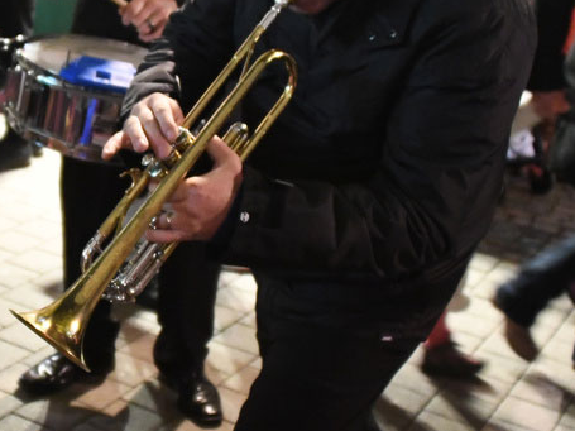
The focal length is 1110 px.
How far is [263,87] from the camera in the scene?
102 inches

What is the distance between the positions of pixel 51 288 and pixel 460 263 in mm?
2896

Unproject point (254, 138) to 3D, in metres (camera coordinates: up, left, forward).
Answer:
(0.16, 0.07, 2.32)

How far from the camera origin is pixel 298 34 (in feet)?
8.26

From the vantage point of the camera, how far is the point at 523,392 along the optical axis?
4673 millimetres

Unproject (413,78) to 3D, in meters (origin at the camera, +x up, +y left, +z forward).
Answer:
(0.28, -0.25, 2.34)

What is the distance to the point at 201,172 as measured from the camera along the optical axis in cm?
231

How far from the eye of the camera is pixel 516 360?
4947 mm

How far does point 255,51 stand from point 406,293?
0.65 m

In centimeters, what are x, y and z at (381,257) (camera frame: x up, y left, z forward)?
(-8, -18, 225)

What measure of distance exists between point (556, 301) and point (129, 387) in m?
2.36

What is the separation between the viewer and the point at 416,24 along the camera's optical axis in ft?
7.67

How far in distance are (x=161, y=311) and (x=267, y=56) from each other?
2.04 metres

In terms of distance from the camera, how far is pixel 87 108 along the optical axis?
3.56 metres

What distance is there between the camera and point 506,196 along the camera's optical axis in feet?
23.0

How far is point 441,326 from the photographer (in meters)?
4.75

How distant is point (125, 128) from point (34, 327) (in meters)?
0.47

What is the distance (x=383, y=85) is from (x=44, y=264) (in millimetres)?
3293
